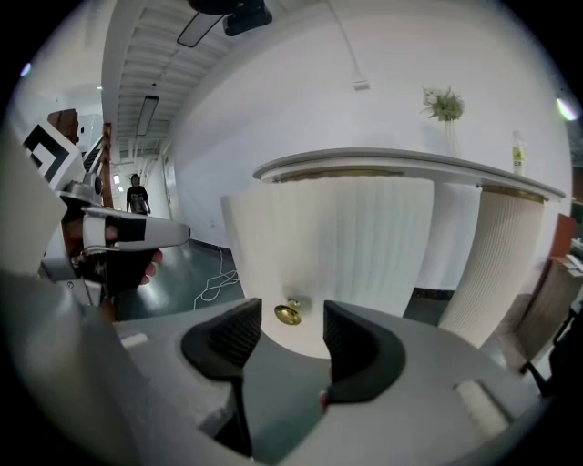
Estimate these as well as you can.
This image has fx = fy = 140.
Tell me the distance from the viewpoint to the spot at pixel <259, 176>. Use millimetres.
Somewhere near 364 millimetres.
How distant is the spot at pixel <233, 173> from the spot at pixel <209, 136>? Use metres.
Looks like 0.646 metres.
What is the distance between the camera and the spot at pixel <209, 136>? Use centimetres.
Maybe 124.5 centimetres.
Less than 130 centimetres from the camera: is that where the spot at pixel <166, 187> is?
No.
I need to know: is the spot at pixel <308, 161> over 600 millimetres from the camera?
No.
